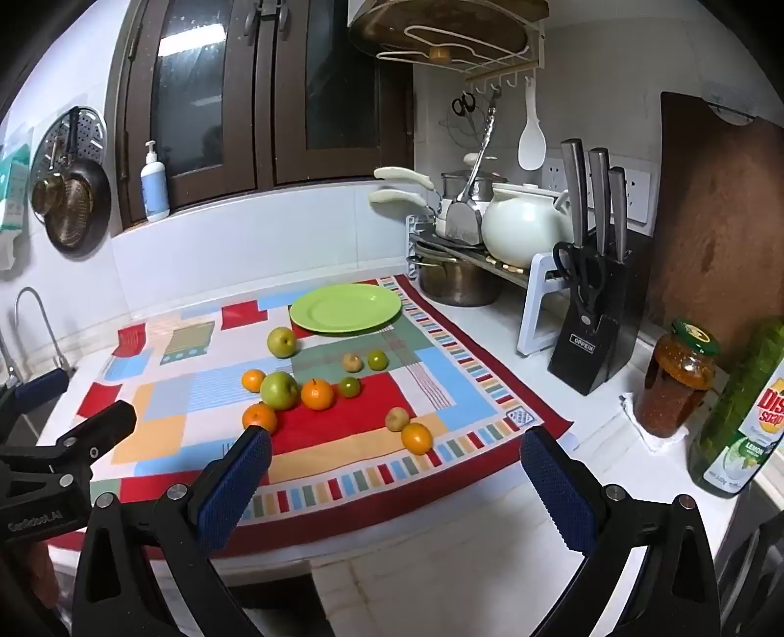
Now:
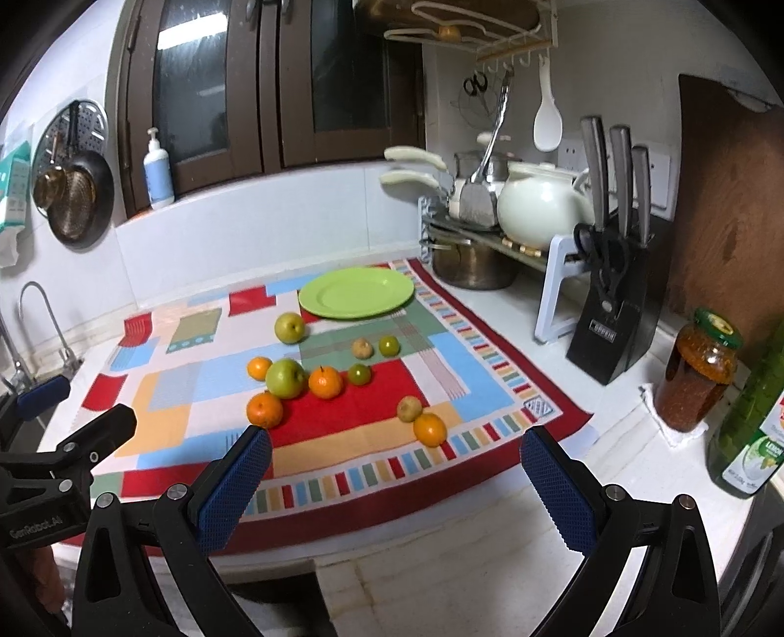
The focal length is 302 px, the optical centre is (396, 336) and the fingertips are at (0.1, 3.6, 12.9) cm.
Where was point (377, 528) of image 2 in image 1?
[369, 530]
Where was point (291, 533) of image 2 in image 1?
[287, 536]
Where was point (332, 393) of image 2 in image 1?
[324, 404]
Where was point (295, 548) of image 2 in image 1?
[291, 549]
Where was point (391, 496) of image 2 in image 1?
[381, 500]
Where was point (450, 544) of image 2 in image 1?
[438, 544]
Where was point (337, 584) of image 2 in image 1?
[332, 584]
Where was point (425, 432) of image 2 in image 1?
[412, 441]
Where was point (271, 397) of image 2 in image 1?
[265, 407]
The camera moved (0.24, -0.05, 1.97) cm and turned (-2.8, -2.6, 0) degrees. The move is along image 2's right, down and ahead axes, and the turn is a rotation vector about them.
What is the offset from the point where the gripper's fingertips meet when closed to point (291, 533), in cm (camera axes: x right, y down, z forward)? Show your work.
In image 1: (287, 536)
Lens distortion: too large to triangulate
Depth by eye ≈ 20.6 cm
Right of the camera ≈ -9.0 cm
Down from the camera ≈ 16.8 cm
From the fingertips = (right, down, depth) - fingertips = (-9.0, 16.8, 20.6) - (0.1, 3.6, 12.9) = (-9.1, 13.2, 7.7) cm
Would the fingertips close on that exact spot? no
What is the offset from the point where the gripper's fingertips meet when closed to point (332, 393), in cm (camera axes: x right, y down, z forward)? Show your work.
In image 1: (324, 404)
Lens distortion: small
Corrected for the turn = (324, 404) rotated by (2.8, 2.6, 0) degrees = (339, 388)
Shift in x = 339 - 332 = 7 px, too small to triangulate
Depth by eye ≈ 33.8 cm
Right of the camera ≈ -7.3 cm
Down from the camera ≈ 6.5 cm
From the fingertips = (right, down, depth) - fingertips = (-7.3, 6.5, 33.8) - (0.1, 3.6, 12.9) = (-7.4, 2.9, 20.9) cm
Would the fingertips close on that exact spot? no
